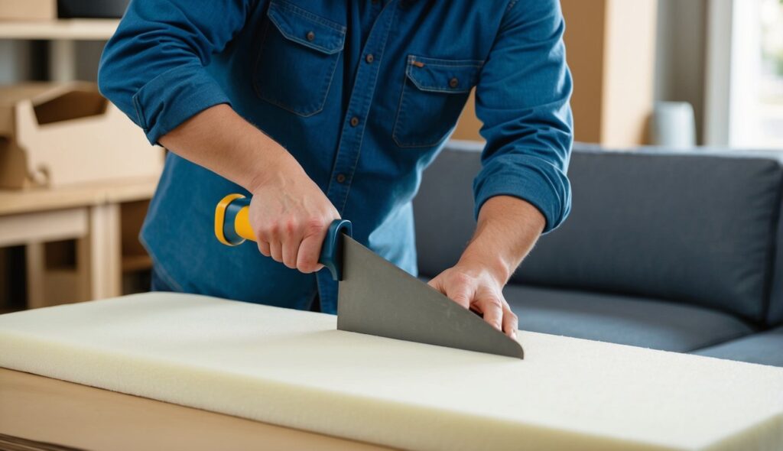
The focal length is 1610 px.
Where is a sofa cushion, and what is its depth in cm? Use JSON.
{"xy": [621, 318], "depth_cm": 313.2}
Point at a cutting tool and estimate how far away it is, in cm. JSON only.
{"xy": [379, 290], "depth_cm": 185.5}
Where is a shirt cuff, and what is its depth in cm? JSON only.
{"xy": [526, 187], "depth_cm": 206.3}
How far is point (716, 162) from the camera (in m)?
3.300
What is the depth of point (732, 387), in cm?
165.7
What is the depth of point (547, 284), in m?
3.506
